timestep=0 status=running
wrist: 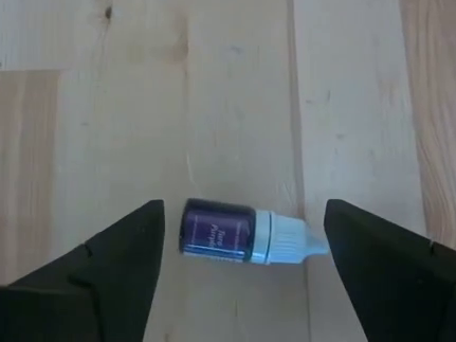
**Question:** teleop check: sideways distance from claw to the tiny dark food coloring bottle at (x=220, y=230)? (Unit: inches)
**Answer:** Left by 0.3 inches.

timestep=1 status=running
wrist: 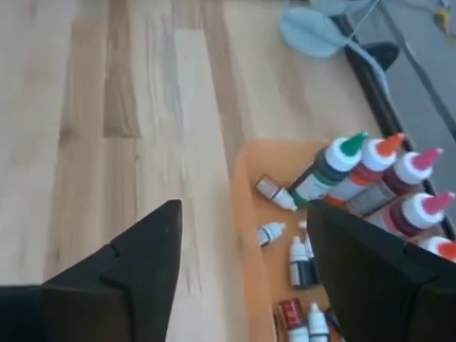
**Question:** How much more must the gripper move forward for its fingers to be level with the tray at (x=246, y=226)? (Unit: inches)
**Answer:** 6.6 inches.

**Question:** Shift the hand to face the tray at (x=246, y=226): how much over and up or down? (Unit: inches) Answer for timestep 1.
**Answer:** Right by 0.7 inches, then down by 4.4 inches.

